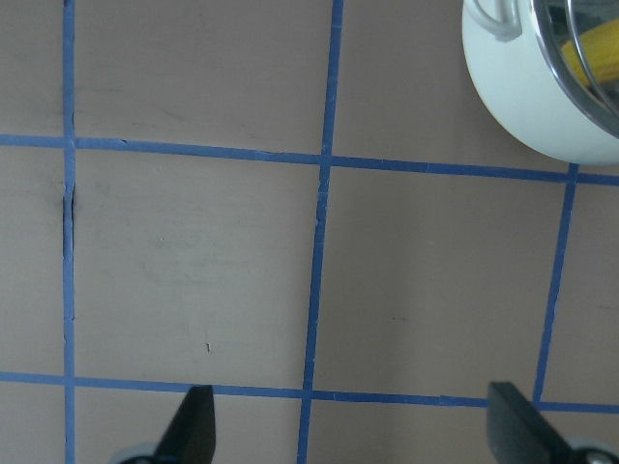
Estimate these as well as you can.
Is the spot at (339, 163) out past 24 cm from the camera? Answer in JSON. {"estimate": true}
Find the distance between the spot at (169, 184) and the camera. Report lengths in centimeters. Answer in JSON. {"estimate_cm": 42}
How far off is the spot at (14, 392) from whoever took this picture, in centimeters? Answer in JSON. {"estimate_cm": 45}
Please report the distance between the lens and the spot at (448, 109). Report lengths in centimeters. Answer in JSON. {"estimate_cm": 42}
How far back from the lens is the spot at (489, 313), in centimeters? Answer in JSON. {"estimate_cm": 45}
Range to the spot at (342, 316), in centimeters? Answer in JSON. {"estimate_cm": 45}
